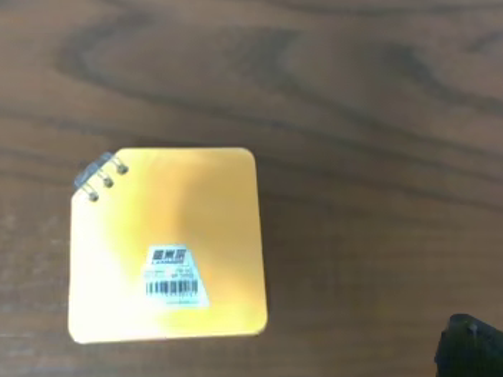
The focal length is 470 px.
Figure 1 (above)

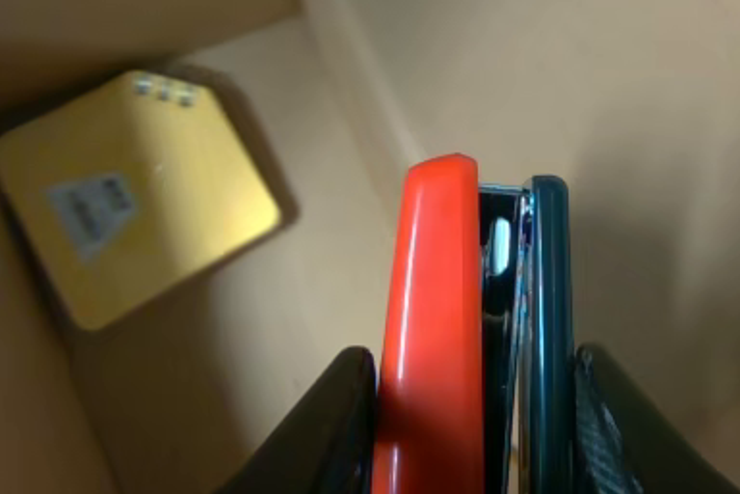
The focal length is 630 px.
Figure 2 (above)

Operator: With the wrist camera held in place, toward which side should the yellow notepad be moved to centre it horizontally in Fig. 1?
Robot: right
